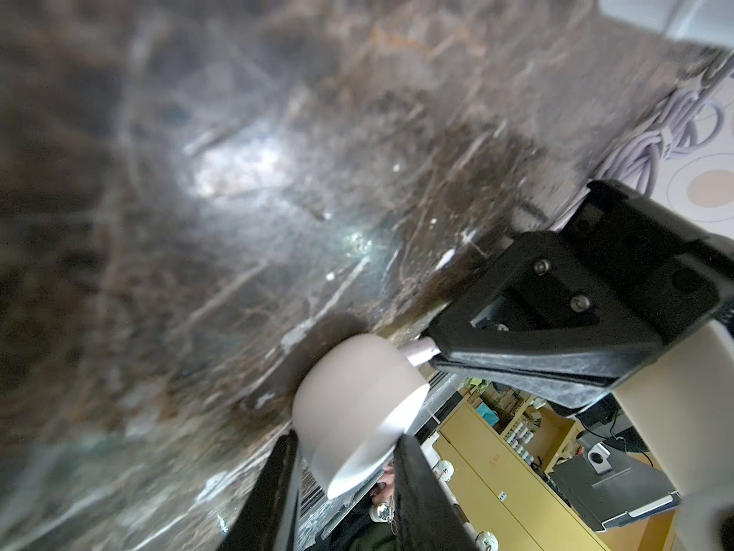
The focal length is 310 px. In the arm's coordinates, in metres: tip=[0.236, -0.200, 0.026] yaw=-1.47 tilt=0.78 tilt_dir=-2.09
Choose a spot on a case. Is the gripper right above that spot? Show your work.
Case: at (355, 396)
Going straight down, the gripper lands at: (345, 449)
Offset right in the picture ~ 0.007 m
Offset up in the picture ~ 0.025 m
Picture right, in the arm's axes = (cos(yaw), sin(yaw)) = (cos(-1.47), sin(-1.47)) = (0.101, -0.995)
Picture up, in the arm's axes = (-sin(yaw), cos(yaw)) = (0.995, 0.101)
Move = offset right * picture right + offset up * picture up = 0.007 * (0.101, -0.995) + 0.025 * (0.995, 0.101) = (0.026, -0.004) m
Goal = tip + move = (0.236, -0.200) + (0.026, -0.004) = (0.262, -0.204) m
Length of the move = sqrt(0.026**2 + (-0.004)**2) = 0.026 m
Lined up (within 0.02 m)? 0.026 >= 0.02, so no
